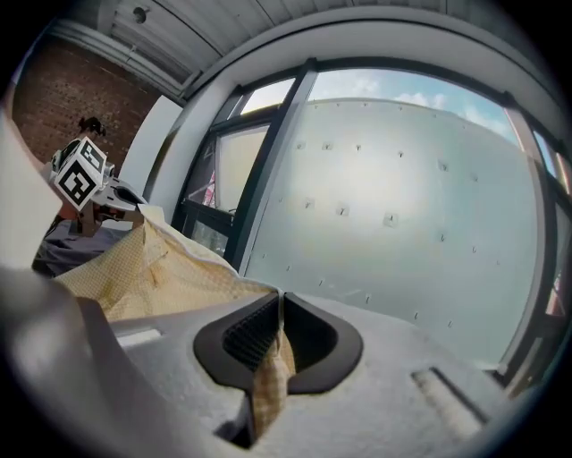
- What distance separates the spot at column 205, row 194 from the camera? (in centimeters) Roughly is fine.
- around 126 centimeters
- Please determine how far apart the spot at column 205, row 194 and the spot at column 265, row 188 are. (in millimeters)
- around 928 millimeters
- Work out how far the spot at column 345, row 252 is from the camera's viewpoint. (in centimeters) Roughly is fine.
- around 50 centimeters
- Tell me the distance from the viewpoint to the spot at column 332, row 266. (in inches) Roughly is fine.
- around 20 inches
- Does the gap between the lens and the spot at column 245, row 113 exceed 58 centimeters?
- yes
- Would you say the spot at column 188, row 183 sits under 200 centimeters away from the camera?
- yes
